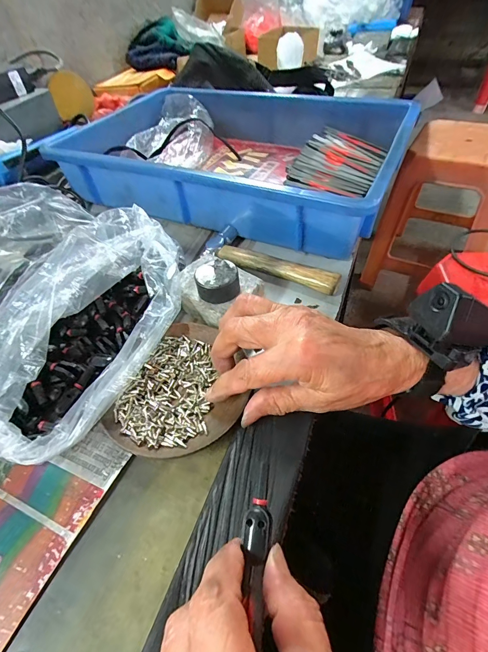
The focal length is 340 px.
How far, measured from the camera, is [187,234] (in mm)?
425

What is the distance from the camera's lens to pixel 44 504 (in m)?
0.221

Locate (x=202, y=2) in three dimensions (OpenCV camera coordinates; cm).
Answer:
(-11.8, -91.3, 95.5)

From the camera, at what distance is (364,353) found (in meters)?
0.217

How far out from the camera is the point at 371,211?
30.0 centimetres

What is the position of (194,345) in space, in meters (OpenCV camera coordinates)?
(-0.042, 0.017, 0.287)

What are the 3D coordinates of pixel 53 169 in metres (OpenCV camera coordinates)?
(-0.278, -0.228, 0.491)

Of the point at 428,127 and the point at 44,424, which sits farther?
the point at 428,127

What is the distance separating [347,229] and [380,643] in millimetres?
335

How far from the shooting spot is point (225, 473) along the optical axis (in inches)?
8.52

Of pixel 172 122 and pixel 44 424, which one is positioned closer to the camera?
pixel 44 424

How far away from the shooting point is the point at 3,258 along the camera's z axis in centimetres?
39.3

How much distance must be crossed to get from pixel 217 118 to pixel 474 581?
25.90 inches

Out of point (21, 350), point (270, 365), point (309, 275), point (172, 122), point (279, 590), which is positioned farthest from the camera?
point (172, 122)

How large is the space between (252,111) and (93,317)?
1.452 ft

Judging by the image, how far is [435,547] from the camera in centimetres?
24.9

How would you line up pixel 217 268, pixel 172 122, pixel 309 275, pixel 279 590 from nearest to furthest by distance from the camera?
1. pixel 279 590
2. pixel 217 268
3. pixel 309 275
4. pixel 172 122

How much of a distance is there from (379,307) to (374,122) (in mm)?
843

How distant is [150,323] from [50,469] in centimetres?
12.4

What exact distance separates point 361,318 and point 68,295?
42.68 inches

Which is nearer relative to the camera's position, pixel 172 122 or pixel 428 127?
pixel 172 122

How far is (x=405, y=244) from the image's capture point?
1.487 m

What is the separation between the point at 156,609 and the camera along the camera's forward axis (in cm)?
18.2
